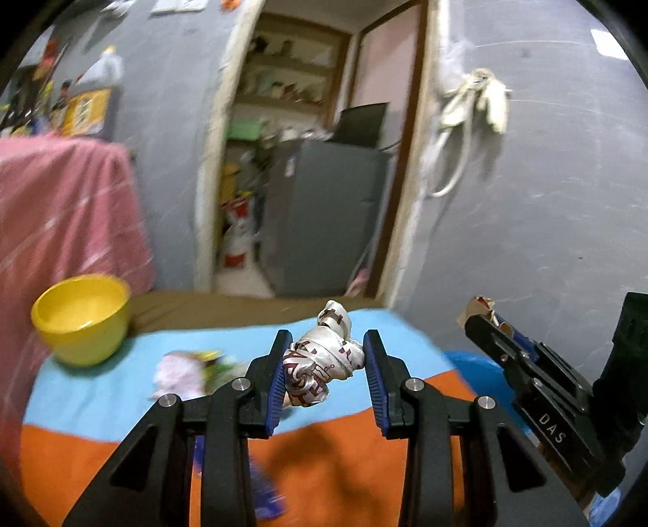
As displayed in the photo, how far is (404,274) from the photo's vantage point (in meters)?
1.004

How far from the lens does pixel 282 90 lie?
156.9cm

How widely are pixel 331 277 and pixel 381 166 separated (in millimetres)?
650

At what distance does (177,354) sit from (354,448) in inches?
7.21

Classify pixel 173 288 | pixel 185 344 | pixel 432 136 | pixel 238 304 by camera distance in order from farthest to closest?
pixel 432 136 > pixel 173 288 > pixel 238 304 > pixel 185 344

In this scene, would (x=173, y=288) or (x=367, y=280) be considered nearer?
(x=173, y=288)

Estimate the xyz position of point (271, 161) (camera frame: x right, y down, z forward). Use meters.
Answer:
(-0.323, -0.664, 1.357)

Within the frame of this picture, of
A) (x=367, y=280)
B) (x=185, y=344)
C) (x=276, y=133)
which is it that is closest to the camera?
(x=185, y=344)

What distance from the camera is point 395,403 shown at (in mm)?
68

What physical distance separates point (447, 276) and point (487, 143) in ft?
1.737

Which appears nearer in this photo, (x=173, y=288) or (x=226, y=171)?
(x=173, y=288)

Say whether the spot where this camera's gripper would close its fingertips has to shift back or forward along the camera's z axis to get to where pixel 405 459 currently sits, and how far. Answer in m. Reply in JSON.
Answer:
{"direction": "forward", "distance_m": 0.034}

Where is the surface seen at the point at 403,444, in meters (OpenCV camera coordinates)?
(0.071, 0.156, 0.178)

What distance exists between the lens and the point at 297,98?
1.639m

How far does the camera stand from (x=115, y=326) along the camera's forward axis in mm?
190

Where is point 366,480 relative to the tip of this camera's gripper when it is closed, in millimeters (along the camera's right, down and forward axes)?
(33, 131, 15)

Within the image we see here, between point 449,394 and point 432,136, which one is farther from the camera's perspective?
point 432,136

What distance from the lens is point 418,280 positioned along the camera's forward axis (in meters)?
1.027

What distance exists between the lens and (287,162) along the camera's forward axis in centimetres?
113.1

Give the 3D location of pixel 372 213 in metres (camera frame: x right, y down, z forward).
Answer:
(0.247, -0.310, 1.272)

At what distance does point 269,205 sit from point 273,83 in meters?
1.105

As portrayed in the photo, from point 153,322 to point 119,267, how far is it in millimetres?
294

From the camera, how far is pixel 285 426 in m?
0.195

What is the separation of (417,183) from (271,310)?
765 millimetres

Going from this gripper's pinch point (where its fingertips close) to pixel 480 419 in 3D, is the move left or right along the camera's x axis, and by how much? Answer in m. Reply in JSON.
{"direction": "right", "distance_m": 0.046}

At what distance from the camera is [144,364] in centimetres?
20.6

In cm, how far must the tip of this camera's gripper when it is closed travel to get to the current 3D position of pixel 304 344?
2.7
